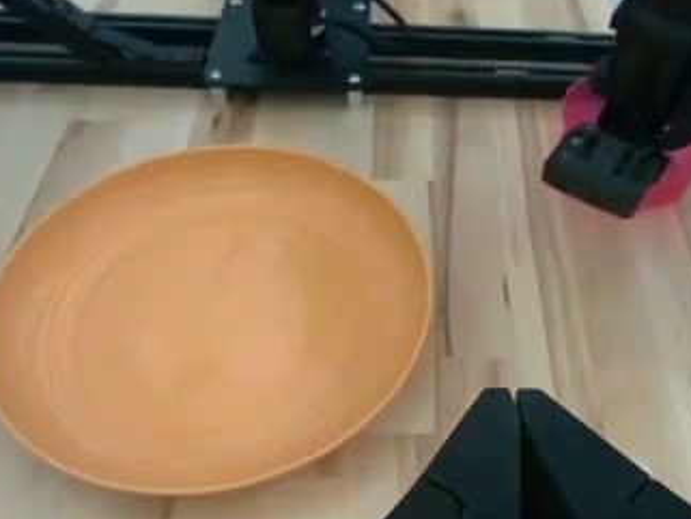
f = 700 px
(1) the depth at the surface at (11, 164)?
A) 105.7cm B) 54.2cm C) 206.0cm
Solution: B
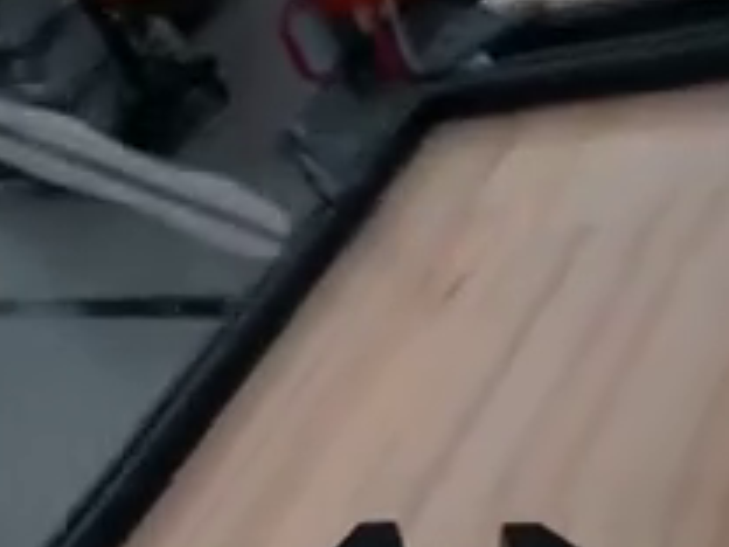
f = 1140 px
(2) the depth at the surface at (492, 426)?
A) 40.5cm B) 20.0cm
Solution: A
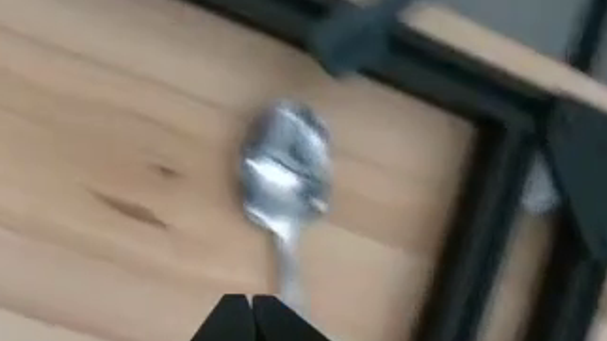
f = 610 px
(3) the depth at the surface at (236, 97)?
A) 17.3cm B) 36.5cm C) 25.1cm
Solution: C
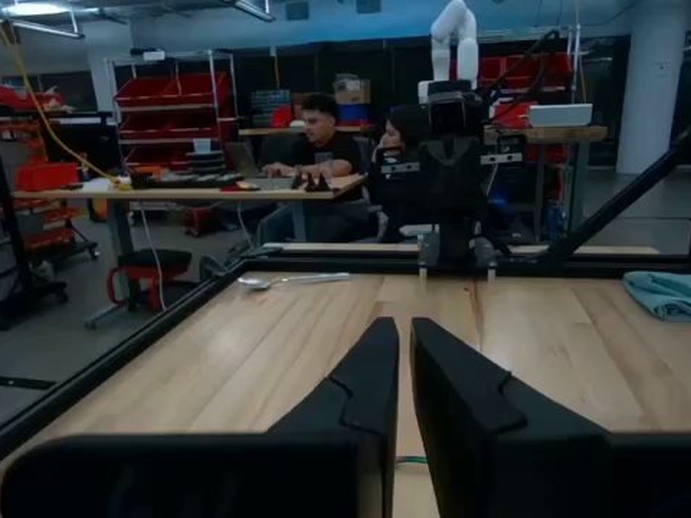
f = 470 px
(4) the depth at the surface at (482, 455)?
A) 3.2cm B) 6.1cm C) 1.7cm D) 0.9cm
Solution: B
